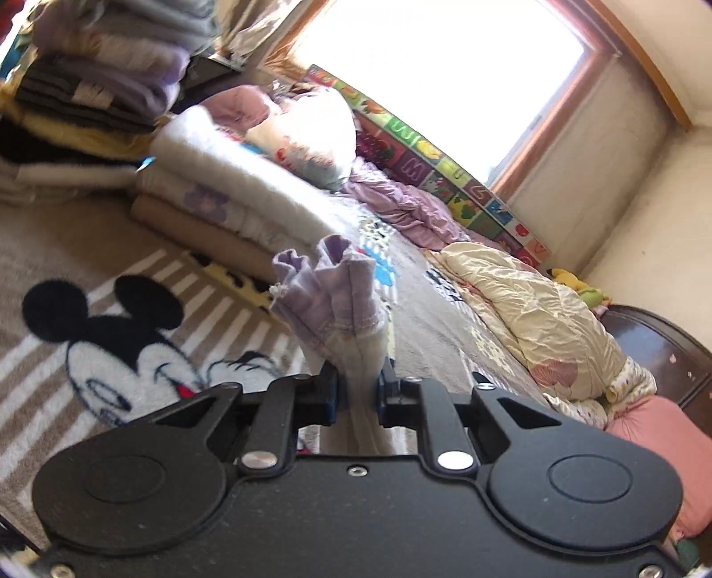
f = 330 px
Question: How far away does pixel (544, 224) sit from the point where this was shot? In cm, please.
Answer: about 171.1 cm

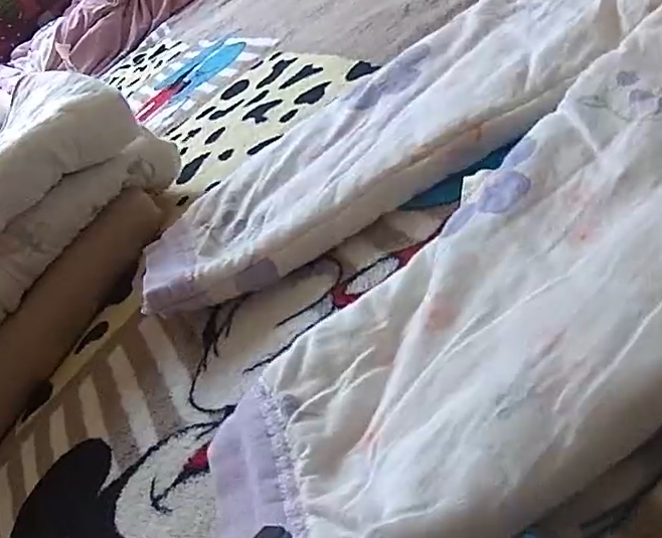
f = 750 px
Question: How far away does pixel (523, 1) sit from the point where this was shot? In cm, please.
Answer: about 36.2 cm

